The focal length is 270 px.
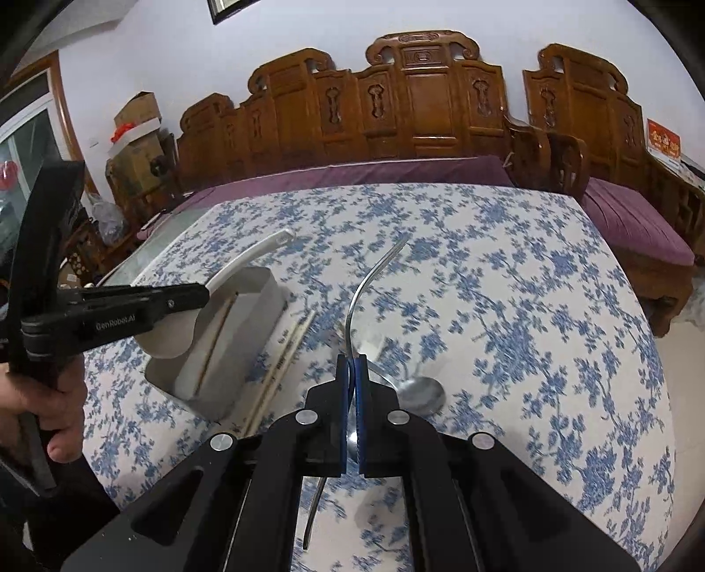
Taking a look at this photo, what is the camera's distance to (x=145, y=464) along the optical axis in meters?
0.217

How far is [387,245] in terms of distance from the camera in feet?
1.420

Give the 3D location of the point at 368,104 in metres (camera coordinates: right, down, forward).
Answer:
(0.081, -0.904, 1.042)

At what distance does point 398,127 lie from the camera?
1056 mm

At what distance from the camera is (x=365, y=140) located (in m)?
1.139

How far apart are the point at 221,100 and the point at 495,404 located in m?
1.930

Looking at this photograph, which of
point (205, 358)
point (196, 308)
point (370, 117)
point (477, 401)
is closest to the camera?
point (196, 308)

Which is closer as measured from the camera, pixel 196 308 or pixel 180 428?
pixel 196 308

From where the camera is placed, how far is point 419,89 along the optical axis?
0.925 metres

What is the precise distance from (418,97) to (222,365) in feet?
4.152

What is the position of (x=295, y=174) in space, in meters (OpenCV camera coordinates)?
(-0.274, -0.607, 1.226)

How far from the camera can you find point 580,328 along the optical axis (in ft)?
0.794

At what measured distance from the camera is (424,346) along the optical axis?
0.932 feet

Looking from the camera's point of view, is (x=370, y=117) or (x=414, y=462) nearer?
(x=414, y=462)

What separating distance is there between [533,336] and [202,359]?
0.422 meters

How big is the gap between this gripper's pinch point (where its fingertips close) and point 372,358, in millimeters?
163

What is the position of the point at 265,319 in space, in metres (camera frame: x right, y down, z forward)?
(-0.108, 0.028, 0.331)

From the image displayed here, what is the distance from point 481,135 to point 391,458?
127.7 cm

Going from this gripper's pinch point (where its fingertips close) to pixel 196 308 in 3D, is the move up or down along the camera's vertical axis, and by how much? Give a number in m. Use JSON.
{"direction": "up", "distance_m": 0.028}

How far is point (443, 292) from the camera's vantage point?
334mm

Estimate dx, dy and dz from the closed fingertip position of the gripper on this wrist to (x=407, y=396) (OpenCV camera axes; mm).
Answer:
(51, 55, 106)

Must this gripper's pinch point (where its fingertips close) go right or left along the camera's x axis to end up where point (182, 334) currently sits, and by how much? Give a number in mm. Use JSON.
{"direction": "left", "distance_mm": 136}

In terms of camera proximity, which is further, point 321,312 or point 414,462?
point 321,312

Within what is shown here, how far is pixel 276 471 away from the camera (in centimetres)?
5.7

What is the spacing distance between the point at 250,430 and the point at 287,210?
0.520 metres

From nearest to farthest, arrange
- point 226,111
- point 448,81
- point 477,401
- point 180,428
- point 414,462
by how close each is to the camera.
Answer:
point 414,462, point 477,401, point 180,428, point 448,81, point 226,111

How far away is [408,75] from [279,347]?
1.259 metres
